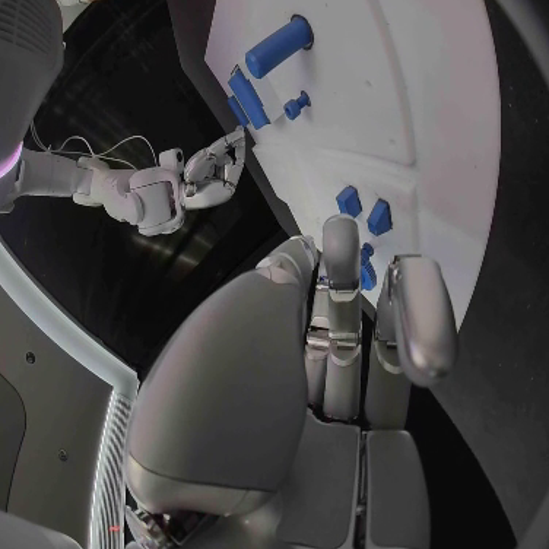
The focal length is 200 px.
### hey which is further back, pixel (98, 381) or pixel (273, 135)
pixel (98, 381)

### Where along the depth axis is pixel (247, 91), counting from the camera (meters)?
0.183

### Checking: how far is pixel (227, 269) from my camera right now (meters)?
0.927

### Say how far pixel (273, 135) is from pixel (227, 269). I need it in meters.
0.715

